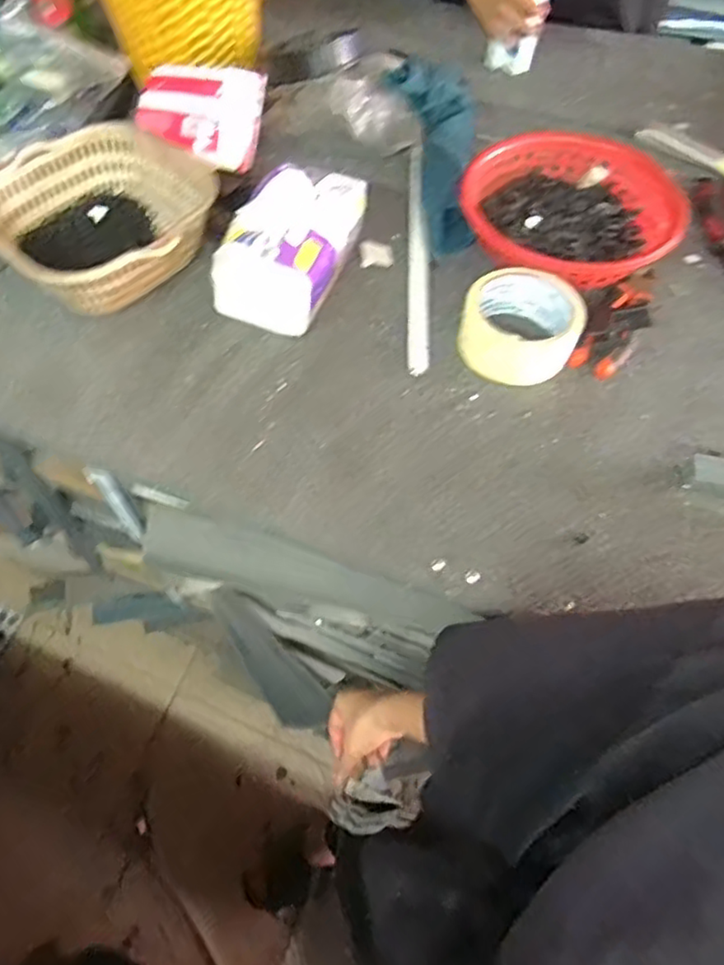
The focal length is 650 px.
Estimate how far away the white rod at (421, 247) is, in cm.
66.0
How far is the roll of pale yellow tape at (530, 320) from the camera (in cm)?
57.5
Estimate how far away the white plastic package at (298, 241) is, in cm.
60.0
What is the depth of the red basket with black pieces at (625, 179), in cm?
62.6
